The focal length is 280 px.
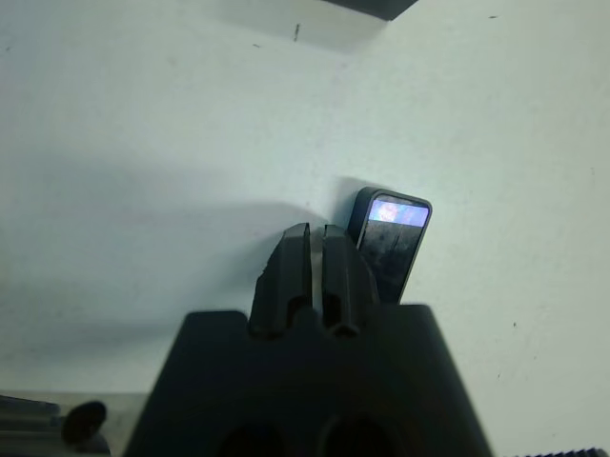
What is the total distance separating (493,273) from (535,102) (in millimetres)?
82

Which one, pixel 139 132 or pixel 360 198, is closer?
pixel 139 132

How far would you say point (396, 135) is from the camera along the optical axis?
113 millimetres

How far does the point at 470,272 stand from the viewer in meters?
0.145

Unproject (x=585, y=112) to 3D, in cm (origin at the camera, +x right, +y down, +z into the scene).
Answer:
(13.0, -6.3, 13.2)

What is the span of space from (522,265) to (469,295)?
3.5 cm

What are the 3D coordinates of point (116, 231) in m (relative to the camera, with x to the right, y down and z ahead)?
(-0.069, -0.004, 0.099)

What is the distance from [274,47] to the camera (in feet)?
0.306

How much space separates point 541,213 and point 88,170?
19.7 centimetres

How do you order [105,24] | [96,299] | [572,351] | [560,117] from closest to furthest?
[105,24]
[96,299]
[560,117]
[572,351]

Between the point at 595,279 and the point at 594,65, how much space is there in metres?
0.123

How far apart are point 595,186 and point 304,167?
159 millimetres

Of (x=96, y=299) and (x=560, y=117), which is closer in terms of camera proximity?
(x=96, y=299)

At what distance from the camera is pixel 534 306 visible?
6.47 inches

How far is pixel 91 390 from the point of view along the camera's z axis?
11.3 cm

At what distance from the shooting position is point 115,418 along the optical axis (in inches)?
4.63

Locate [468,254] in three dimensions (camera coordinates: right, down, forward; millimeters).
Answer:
(76, 5, 140)

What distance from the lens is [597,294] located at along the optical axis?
17.7 cm

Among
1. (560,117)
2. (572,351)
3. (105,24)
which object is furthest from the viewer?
(572,351)

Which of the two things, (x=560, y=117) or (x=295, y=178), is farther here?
(x=560, y=117)

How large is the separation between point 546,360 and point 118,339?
24.4 cm

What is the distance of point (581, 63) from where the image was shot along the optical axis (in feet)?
0.404

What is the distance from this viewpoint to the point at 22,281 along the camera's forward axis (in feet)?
0.314
